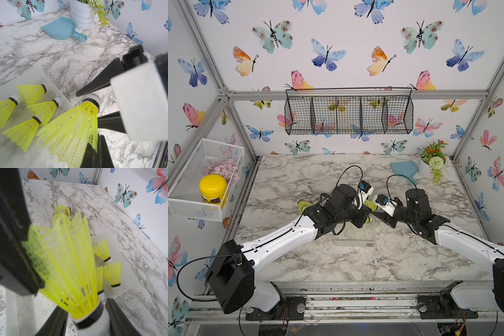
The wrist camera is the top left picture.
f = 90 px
From the camera's point of view, which is nearer: pixel (104, 53) or pixel (51, 158)?
pixel (51, 158)
Pixel (102, 14) is how far from the camera, in m? No need to be exact.
0.38 meters
pixel (59, 75) vs pixel (18, 8), which is further away
pixel (18, 8)
Looking at this photo, would you say pixel (113, 153) is nearer to the camera than pixel (20, 46)?
yes
